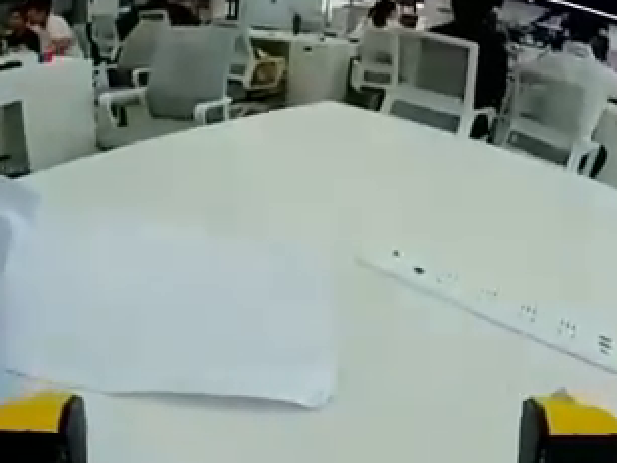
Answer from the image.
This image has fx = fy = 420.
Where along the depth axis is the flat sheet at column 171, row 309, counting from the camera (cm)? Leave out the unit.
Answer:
31.8
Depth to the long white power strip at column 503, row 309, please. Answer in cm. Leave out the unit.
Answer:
35.2
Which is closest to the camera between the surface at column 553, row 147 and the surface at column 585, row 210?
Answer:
surface at column 585, row 210
